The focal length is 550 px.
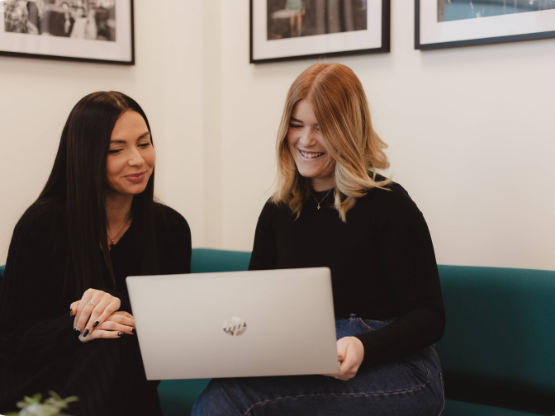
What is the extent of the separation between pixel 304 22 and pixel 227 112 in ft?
1.71

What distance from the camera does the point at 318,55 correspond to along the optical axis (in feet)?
6.96

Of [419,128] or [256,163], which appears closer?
[419,128]

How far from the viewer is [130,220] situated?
1.64 m

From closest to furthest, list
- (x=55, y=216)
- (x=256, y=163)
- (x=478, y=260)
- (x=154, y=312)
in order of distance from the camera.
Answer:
(x=154, y=312) < (x=55, y=216) < (x=478, y=260) < (x=256, y=163)

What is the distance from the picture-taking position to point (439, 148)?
1.91m

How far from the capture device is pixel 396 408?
119cm

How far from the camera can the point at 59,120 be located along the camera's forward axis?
2.17 metres

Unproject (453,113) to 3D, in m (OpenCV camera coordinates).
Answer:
(0.60, -0.32, 1.87)

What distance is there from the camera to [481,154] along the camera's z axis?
1.83m

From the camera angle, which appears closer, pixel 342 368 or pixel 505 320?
pixel 342 368

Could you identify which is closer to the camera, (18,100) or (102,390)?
(102,390)

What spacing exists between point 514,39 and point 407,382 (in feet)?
3.74

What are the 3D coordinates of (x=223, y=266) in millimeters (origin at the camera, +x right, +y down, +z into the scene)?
(-198, 213, 2003)

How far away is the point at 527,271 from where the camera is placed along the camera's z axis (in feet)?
5.25

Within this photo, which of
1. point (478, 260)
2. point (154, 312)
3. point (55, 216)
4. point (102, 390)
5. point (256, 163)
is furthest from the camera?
point (256, 163)

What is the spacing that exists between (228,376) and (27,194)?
1398 millimetres

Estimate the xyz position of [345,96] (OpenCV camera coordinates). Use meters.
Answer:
(0.17, -0.29, 1.40)

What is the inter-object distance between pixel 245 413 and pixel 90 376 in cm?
37

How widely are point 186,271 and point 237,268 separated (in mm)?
324

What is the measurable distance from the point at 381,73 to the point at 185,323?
4.31 feet

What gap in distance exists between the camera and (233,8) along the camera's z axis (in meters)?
2.34

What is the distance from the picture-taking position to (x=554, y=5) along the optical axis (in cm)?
166
